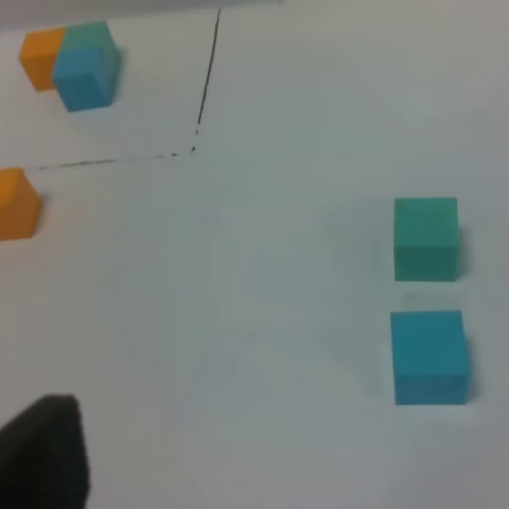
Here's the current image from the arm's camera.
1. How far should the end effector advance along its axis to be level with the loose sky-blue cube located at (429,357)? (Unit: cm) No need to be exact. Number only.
20
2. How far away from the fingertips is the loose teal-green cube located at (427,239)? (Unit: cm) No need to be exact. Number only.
30
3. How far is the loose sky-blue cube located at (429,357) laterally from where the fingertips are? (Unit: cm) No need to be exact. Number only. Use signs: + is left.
-8
